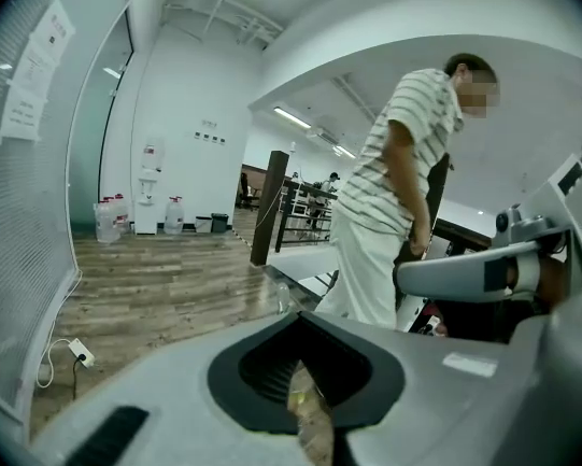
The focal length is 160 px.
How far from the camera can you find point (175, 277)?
1.29 m

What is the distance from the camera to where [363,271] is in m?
0.52

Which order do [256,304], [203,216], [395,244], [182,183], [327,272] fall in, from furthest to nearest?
[327,272] → [203,216] → [182,183] → [256,304] → [395,244]

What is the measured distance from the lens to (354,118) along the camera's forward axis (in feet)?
12.10

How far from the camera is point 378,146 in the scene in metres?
0.48

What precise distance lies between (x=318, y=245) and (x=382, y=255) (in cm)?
238.0

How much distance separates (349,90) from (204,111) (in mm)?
2871

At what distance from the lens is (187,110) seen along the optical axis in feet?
5.82

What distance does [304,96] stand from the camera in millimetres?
3306

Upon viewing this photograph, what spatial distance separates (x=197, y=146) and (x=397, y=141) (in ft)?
8.57

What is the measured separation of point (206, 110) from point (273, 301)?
8.967 feet

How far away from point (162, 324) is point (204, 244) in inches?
54.07

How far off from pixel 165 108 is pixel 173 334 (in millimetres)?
2657

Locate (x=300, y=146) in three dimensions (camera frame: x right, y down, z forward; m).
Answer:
(0.346, -3.161, 5.556)

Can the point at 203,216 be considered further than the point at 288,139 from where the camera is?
No

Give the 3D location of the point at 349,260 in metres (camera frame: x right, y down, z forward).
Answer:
(0.209, 0.101, 0.562)

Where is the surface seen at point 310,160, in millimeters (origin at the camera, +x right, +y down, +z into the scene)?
(743, -2797, 5973)

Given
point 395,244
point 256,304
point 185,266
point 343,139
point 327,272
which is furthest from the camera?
point 343,139

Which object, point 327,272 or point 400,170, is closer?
point 400,170

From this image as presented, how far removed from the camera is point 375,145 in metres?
0.48

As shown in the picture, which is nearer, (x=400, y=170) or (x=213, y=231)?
(x=400, y=170)

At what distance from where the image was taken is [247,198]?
5144 mm

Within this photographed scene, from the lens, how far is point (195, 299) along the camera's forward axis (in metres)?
1.11
